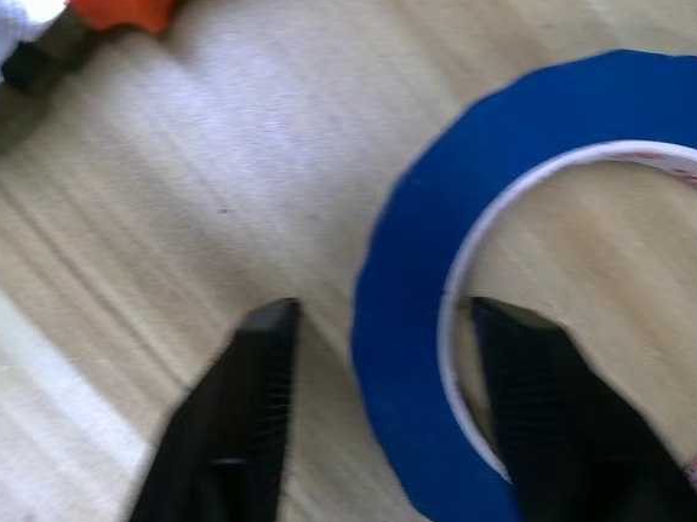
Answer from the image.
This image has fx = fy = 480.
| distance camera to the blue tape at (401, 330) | 10.2 cm |
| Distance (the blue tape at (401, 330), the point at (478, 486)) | 3.9 cm |
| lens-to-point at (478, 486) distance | 10.4 cm |
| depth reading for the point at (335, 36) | 10.4 cm |
